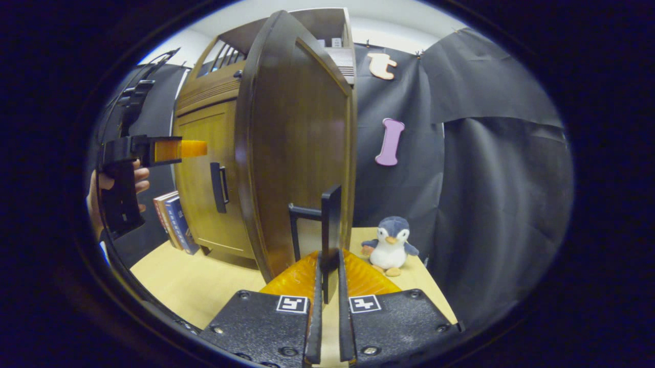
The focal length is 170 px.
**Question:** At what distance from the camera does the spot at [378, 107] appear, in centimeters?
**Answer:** 74.8 centimeters

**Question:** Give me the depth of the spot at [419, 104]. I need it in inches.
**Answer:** 28.3 inches

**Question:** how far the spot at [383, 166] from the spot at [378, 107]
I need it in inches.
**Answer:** 14.3 inches

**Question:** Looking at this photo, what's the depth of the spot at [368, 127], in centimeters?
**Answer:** 78.3 centimeters

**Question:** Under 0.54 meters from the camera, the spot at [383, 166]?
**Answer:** no

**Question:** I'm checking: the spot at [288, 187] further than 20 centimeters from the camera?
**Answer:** no

